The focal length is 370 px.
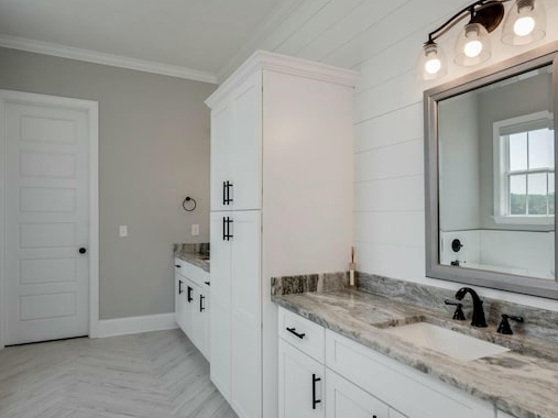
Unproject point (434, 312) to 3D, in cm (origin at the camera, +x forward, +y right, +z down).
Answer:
(166, 69, 47)

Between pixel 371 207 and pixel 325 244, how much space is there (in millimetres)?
339

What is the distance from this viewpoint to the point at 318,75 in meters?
2.14

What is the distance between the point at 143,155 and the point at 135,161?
0.10 metres

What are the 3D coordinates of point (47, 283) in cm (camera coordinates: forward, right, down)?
(376, -232, 75)

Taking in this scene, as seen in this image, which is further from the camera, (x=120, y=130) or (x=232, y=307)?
(x=120, y=130)

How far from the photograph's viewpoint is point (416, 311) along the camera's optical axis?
1680 mm

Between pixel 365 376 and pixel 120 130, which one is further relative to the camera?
pixel 120 130

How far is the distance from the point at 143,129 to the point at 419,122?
314 centimetres

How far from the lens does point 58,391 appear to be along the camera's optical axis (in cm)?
272

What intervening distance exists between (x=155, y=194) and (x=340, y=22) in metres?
2.65

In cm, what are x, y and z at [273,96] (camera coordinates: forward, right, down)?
(201, -3, -60)

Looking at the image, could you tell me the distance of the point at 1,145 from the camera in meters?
3.54

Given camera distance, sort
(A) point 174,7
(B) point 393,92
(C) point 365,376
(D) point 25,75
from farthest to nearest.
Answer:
(D) point 25,75 > (A) point 174,7 > (B) point 393,92 > (C) point 365,376

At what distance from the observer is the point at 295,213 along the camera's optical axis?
207 cm

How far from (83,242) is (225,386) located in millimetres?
2350

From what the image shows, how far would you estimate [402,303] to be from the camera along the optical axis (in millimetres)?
1863

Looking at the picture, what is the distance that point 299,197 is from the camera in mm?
2082

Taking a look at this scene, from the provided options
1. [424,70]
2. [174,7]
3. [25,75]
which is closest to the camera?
[424,70]

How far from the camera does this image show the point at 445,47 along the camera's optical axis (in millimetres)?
1705

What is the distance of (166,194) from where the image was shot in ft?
13.6

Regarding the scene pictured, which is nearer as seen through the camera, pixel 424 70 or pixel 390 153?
pixel 424 70

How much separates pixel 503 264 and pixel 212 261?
182cm
